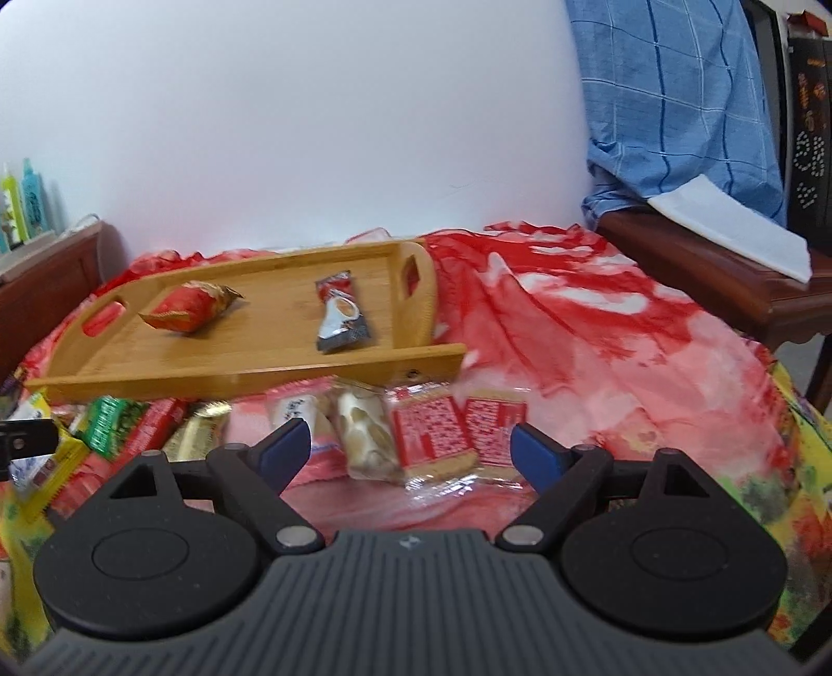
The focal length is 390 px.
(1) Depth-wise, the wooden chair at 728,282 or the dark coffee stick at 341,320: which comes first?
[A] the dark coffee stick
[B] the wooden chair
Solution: [A] the dark coffee stick
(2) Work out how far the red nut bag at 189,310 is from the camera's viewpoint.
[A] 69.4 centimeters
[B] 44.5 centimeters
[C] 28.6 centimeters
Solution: [C] 28.6 centimeters
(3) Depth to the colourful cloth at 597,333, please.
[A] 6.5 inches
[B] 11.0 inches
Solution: [B] 11.0 inches
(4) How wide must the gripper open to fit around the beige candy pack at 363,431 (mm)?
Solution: 27 millimeters
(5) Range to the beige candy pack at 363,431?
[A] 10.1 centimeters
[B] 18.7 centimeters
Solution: [B] 18.7 centimeters
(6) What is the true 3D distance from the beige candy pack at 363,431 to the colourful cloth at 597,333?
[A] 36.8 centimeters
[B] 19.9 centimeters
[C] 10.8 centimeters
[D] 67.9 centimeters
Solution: [B] 19.9 centimeters
